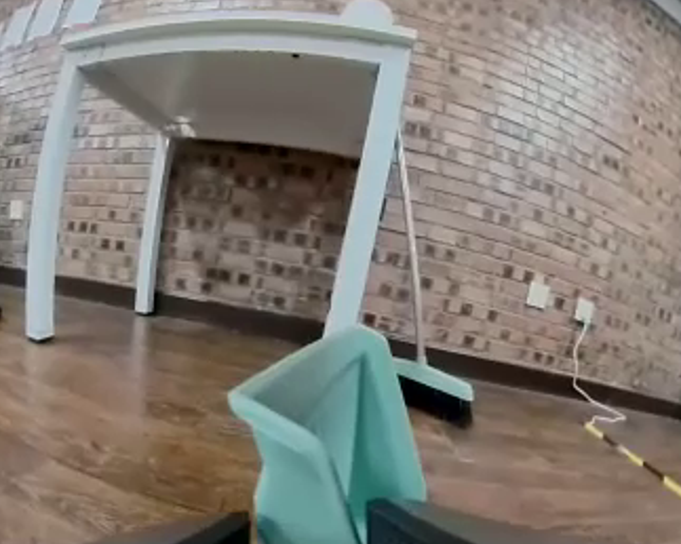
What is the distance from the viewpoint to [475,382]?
1113 mm

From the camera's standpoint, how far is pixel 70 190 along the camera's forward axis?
1071 mm

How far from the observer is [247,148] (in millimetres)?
1128

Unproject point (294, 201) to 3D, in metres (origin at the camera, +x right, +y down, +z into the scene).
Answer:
(-0.159, -0.253, 1.135)

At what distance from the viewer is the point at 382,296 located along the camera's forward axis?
114.9 cm

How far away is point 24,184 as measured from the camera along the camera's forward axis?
1.047 meters

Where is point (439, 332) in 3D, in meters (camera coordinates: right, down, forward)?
(0.370, 0.212, 1.156)

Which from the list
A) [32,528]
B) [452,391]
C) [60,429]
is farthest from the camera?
[452,391]

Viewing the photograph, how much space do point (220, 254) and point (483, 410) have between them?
3.304 feet

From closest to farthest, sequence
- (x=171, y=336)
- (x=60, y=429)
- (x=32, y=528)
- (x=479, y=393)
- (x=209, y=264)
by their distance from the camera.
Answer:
(x=32, y=528), (x=60, y=429), (x=171, y=336), (x=479, y=393), (x=209, y=264)

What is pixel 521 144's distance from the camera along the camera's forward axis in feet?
3.873

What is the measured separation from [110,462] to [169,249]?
0.964 metres

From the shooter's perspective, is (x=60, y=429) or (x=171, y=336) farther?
(x=171, y=336)

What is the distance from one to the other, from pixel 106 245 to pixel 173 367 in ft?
2.597

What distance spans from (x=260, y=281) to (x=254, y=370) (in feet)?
1.457

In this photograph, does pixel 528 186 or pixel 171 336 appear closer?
pixel 171 336

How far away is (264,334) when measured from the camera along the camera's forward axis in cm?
111.4

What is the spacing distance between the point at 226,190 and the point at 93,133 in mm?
662

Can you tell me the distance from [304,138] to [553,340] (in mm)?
1189

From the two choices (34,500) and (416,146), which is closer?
(34,500)

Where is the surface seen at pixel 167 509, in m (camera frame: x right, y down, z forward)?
(-0.180, 0.246, 0.238)

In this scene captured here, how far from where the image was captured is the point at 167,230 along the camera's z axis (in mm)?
1109

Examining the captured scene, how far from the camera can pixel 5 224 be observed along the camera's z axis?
1.036 metres
